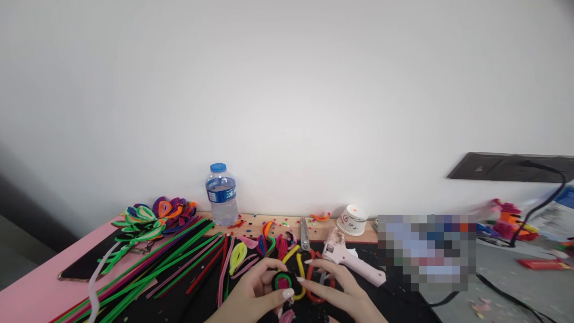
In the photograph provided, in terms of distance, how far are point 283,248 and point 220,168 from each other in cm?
26.6

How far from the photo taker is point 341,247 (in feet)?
1.162

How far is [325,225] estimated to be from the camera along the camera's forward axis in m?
0.443

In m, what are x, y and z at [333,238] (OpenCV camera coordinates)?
(0.104, 0.232, 0.374)

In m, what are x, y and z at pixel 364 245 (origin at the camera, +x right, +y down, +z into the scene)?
(0.178, 0.262, 0.392)

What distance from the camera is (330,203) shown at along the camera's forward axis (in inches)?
17.67

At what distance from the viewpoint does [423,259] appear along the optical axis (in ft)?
1.192

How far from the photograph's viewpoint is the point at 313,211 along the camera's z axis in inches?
18.36

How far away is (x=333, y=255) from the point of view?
1.091 feet

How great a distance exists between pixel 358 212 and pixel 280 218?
0.207 m

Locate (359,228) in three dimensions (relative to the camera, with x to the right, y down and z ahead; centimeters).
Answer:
(17.9, 22.0, 41.3)

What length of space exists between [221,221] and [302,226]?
0.693 feet

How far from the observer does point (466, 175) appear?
1.245 feet

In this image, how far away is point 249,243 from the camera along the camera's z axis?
36.0cm

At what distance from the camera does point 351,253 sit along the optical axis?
34.9cm
